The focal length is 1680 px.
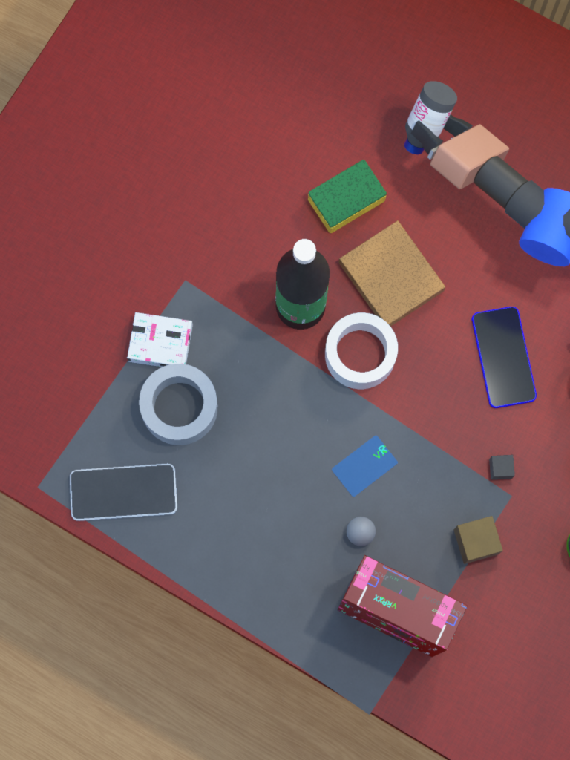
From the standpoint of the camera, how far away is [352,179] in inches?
100.99

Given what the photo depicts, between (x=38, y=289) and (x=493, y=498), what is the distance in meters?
0.758

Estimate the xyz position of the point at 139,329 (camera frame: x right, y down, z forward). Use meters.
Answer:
(-0.219, -0.076, 2.523)

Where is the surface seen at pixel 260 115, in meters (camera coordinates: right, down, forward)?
(-0.039, -0.413, 2.623)

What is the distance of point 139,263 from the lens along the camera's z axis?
101.29 inches

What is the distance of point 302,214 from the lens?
2.591 metres

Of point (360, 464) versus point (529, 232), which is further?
point (360, 464)

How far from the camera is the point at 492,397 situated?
252.6 centimetres

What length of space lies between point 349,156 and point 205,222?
247mm

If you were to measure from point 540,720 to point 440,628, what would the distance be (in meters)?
0.294

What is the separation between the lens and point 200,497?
249.9 centimetres

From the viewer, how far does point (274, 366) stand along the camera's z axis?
254.1 centimetres

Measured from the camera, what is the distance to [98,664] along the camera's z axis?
125.63 inches

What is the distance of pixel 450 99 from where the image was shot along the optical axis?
239.9 centimetres

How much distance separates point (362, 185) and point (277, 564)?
58.9 centimetres

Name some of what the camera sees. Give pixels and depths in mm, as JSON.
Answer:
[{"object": "box", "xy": [402, 607], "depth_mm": 2257}]

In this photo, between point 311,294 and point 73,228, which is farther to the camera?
point 73,228
